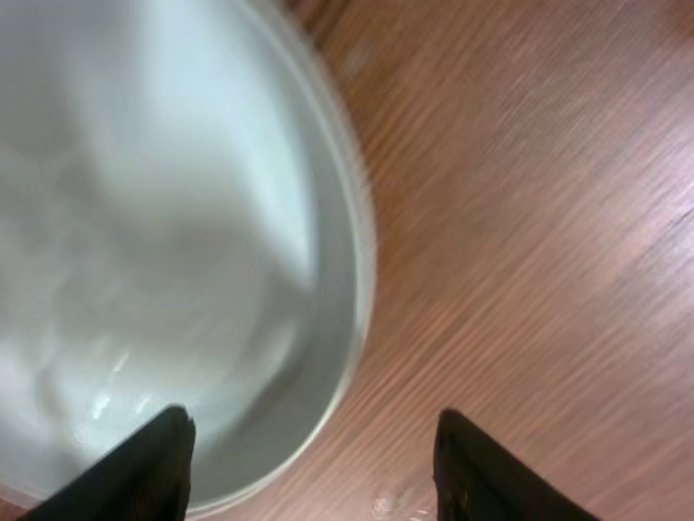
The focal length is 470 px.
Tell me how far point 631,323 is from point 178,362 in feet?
0.459

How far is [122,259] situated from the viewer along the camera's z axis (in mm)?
149

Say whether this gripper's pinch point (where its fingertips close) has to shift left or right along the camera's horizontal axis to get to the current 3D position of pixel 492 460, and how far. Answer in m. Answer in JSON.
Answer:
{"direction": "right", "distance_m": 0.029}

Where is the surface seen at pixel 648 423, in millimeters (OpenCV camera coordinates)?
(88, 48, 144)

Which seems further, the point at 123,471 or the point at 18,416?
the point at 18,416

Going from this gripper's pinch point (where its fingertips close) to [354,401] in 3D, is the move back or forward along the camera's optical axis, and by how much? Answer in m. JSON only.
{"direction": "forward", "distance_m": 0.060}

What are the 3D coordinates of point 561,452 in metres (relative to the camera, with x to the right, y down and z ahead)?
(0.066, 0.060, 0.151)

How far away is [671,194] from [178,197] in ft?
0.443

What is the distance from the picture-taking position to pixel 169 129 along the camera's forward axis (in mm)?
134

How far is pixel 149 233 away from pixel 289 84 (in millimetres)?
64

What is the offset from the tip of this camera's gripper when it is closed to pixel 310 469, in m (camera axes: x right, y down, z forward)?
(-0.005, 0.039, 0.071)

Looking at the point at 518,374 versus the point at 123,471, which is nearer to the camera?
the point at 123,471

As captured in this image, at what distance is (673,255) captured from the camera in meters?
0.130

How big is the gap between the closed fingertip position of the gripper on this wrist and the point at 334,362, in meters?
0.056

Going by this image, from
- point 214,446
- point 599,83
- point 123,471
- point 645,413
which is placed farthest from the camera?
point 214,446

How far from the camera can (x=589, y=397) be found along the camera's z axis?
145 mm

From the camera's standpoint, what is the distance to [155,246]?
14.7cm

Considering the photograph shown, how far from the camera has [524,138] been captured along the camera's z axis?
12.6 centimetres

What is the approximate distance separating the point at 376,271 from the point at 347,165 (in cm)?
3.2

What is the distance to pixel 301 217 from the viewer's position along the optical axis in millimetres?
138

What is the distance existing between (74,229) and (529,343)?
148 millimetres

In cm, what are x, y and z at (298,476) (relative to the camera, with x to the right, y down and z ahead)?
(-1.8, 7.7, 16.7)

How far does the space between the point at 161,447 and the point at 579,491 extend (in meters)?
0.137

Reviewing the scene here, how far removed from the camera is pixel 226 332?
153 mm

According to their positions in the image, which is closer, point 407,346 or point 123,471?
point 123,471

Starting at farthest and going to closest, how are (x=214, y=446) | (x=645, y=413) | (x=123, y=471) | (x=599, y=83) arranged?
(x=214, y=446)
(x=645, y=413)
(x=599, y=83)
(x=123, y=471)

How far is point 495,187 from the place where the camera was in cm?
13.0
